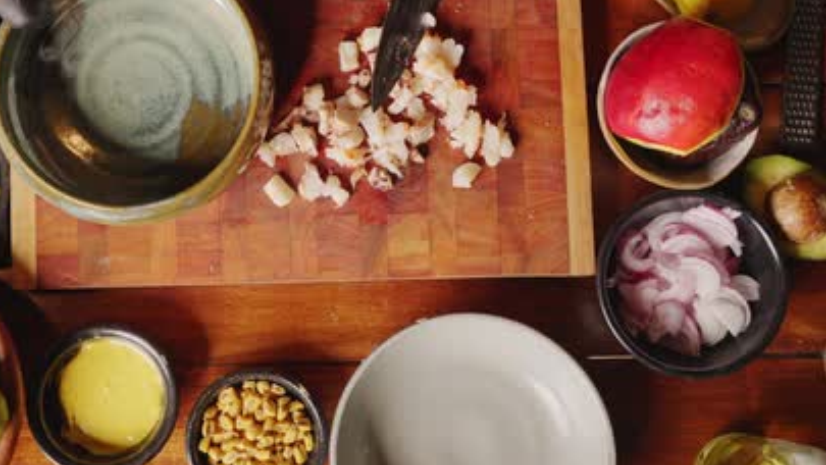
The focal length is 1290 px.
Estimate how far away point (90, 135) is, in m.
0.871
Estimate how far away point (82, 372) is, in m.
0.868
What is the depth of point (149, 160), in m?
0.869
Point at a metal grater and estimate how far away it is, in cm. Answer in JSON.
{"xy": [806, 39], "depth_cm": 89.3}
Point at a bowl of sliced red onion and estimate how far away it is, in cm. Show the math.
Location: (692, 284)
Opposite edges: (612, 227), (773, 337)
Apparent span = sqrt((773 - 612)**2 + (337 - 227)**2) = 195 px
Physical span ~ 13.0 cm
Depth = focal length * physical span / apparent span = 1290 * 13.0 / 195 = 86.0 cm
